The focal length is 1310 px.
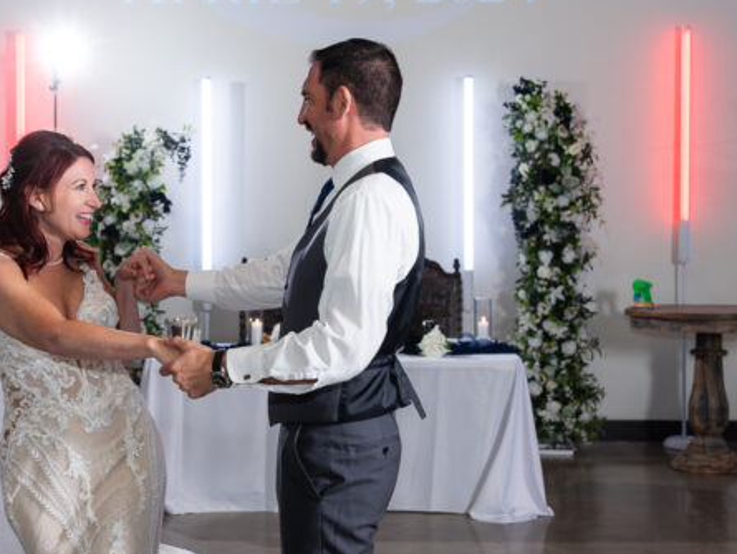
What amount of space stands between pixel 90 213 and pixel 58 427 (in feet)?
1.69

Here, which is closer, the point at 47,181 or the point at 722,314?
the point at 47,181

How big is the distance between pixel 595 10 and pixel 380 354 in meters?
6.62

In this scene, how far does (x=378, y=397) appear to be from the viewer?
8.75ft

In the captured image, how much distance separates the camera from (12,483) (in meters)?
2.94

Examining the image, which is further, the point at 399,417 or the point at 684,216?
the point at 684,216

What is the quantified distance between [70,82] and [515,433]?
4095 mm

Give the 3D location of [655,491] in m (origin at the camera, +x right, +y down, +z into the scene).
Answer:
(1.55, 1.16, 7.14)

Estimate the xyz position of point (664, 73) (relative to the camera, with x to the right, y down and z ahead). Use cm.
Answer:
(196, -134, 885)

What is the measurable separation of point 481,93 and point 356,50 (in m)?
6.12

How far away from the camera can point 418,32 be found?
8820mm

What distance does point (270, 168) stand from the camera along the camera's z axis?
8772 millimetres

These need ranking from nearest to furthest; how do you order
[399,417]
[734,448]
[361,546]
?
[361,546] < [399,417] < [734,448]

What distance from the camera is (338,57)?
9.13 feet

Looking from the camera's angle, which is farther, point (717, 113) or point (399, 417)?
point (717, 113)

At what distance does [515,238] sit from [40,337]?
20.1 ft

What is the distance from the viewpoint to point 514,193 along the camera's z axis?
27.5 ft

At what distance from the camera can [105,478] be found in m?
2.97

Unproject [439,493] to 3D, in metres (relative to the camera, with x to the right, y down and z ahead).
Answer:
(0.35, 1.08, 6.54)

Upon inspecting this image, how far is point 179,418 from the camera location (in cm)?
657

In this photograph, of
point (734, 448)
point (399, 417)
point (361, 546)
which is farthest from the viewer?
point (734, 448)

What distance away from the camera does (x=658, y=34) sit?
8.86 metres

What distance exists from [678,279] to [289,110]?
2.82 meters
